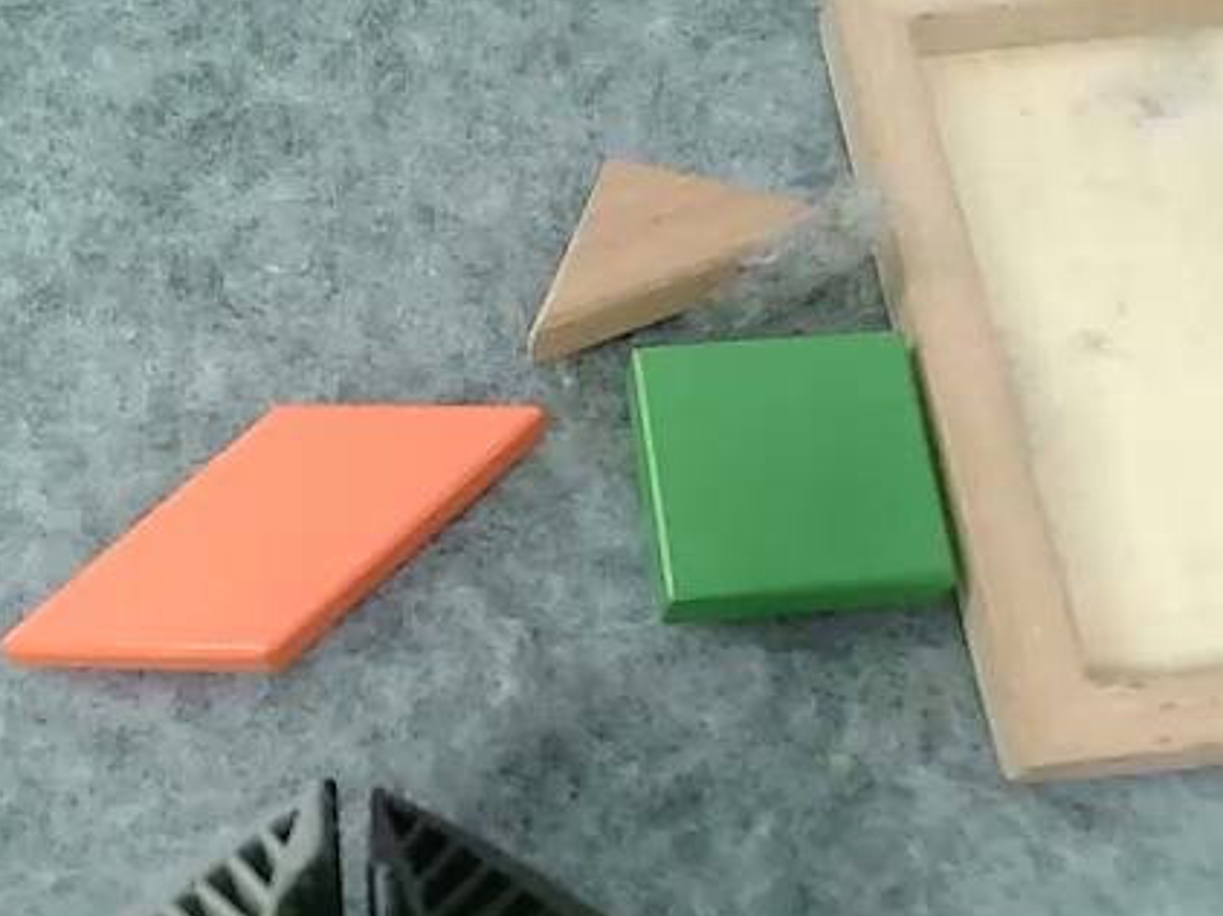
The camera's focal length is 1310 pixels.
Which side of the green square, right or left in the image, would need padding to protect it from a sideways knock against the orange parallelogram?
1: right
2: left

2

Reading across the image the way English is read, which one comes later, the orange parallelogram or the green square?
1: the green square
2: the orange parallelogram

1

